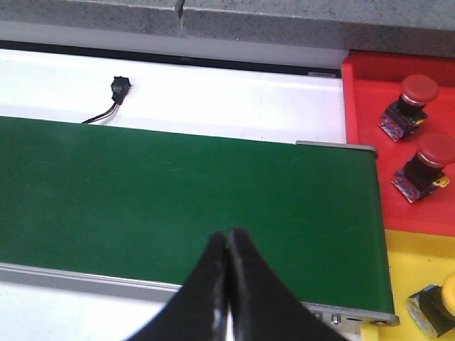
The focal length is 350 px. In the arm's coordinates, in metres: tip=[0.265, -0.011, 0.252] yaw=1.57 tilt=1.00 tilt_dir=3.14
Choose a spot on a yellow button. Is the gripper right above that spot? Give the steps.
Yellow button: pixel (448, 294)
Going straight down, the gripper lands: below the image
Offset right in the image ≈ 0.159 m
Offset up in the image ≈ 0.032 m
Image right, in the arm's axes = (cos(yaw), sin(yaw)) = (cos(1.57), sin(1.57)) = (0.001, 1.000)
Image up, in the arm's axes = (-sin(yaw), cos(yaw)) = (-1.000, 0.001)
Move = offset right × image right + offset up × image up = 0.159 × (0.001, 1.000) + 0.032 × (-1.000, 0.001) = (-0.032, 0.159) m
Goal = tip + move = (0.265, -0.011) + (-0.032, 0.159) = (0.233, 0.148) m
Length of the move = √((-0.032)² + 0.159²) = 0.162 m
Lined up (within 0.02 m)? 0.162 ≥ 0.02, so no
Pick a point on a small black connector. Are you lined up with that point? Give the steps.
Small black connector: pixel (121, 85)
Going straight down, the gripper lands: below the image
Offset right in the image ≈ -0.144 m
Offset up in the image ≈ 0.321 m
Image right, in the arm's axes = (cos(yaw), sin(yaw)) = (cos(1.57), sin(1.57)) = (0.001, 1.000)
Image up, in the arm's axes = (-sin(yaw), cos(yaw)) = (-1.000, 0.001)
Move = offset right × image right + offset up × image up = -0.144 × (0.001, 1.000) + 0.321 × (-1.000, 0.001) = (-0.321, -0.144) m
Goal = tip + move = (0.265, -0.011) + (-0.321, -0.144) = (-0.056, -0.155) m
Length of the move = √((-0.321)² + (-0.144)²) = 0.352 m
Lined up (within 0.02 m)? 0.352 ≥ 0.02, so no
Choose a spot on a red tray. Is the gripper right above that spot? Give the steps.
Red tray: pixel (373, 74)
Going straight down, the gripper lands: below the image
Offset right in the image ≈ 0.196 m
Offset up in the image ≈ 0.334 m
Image right, in the arm's axes = (cos(yaw), sin(yaw)) = (cos(1.57), sin(1.57)) = (0.001, 1.000)
Image up, in the arm's axes = (-sin(yaw), cos(yaw)) = (-1.000, 0.001)
Move = offset right × image right + offset up × image up = 0.196 × (0.001, 1.000) + 0.334 × (-1.000, 0.001) = (-0.334, 0.196) m
Goal = tip + move = (0.265, -0.011) + (-0.334, 0.196) = (-0.069, 0.185) m
Length of the move = √((-0.334)² + 0.196²) = 0.387 m
Lined up (within 0.02 m)? 0.387 ≥ 0.02, so no
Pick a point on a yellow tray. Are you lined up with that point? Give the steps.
Yellow tray: pixel (421, 258)
Going straight down, the gripper lands: below the image
Offset right in the image ≈ 0.185 m
Offset up in the image ≈ 0.085 m
Image right, in the arm's axes = (cos(yaw), sin(yaw)) = (cos(1.57), sin(1.57)) = (0.001, 1.000)
Image up, in the arm's axes = (-sin(yaw), cos(yaw)) = (-1.000, 0.001)
Move = offset right × image right + offset up × image up = 0.185 × (0.001, 1.000) + 0.085 × (-1.000, 0.001) = (-0.085, 0.185) m
Goal = tip + move = (0.265, -0.011) + (-0.085, 0.185) = (0.180, 0.174) m
Length of the move = √((-0.085)² + 0.185²) = 0.204 m
Lined up (within 0.02 m)? 0.204 ≥ 0.02, so no
